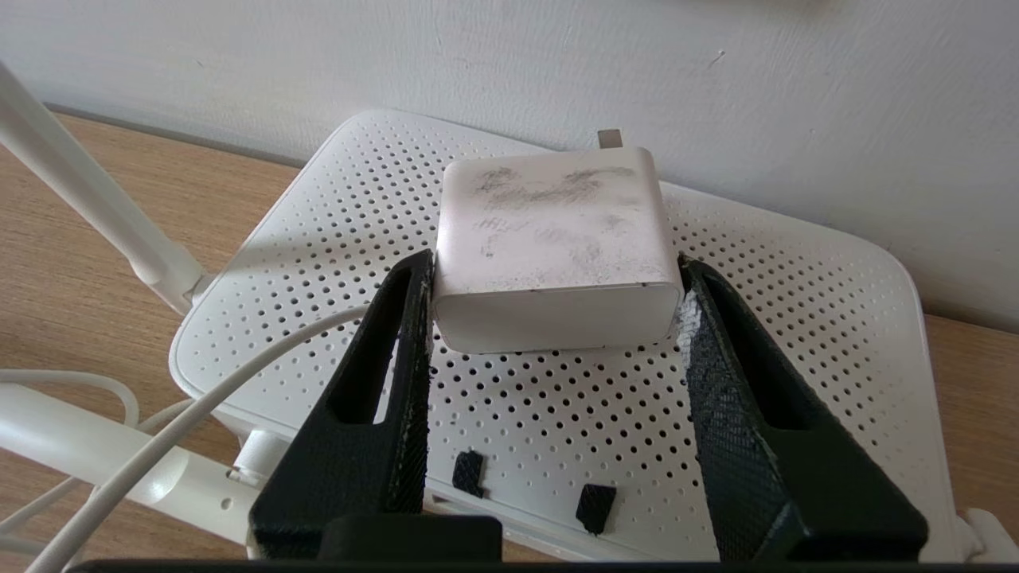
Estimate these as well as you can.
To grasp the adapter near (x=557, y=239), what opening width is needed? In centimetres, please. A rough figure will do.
Maybe 6 cm.
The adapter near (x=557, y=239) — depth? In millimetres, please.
The depth is 130 mm.
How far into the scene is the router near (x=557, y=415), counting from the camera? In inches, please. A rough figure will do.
Its depth is about 5 in.
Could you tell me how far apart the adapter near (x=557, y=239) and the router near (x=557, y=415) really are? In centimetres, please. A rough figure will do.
Just about 5 cm.
